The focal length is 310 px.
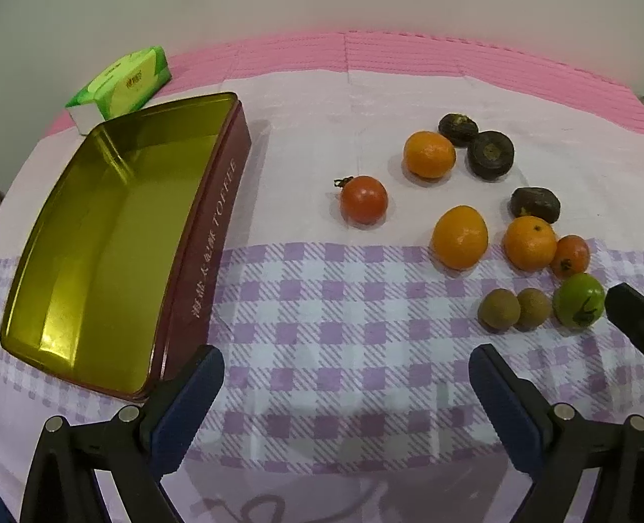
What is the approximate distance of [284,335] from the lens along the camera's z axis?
173 mm

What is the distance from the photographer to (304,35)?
0.38 metres

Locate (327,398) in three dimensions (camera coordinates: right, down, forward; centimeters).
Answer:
(0.2, 7.3, 15.5)

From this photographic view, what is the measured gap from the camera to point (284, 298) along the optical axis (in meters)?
0.18

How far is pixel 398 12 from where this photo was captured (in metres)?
0.35

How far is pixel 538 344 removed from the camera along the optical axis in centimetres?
15.5

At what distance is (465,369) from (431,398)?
1.03 inches

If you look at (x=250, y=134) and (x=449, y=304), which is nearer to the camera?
(x=449, y=304)

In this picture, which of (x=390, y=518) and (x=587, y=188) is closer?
(x=390, y=518)

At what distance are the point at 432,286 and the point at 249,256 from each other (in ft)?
0.39

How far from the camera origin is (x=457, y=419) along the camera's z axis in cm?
14.2

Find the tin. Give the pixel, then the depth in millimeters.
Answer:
(98, 240), 221 millimeters

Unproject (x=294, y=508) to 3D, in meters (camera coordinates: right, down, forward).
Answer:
(-0.018, 0.132, 0.126)

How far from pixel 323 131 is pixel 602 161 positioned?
324 millimetres

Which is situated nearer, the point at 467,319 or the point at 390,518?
the point at 390,518

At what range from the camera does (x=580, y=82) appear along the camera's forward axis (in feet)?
1.05

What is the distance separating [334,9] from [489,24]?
0.25m

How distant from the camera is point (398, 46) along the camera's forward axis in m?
0.35
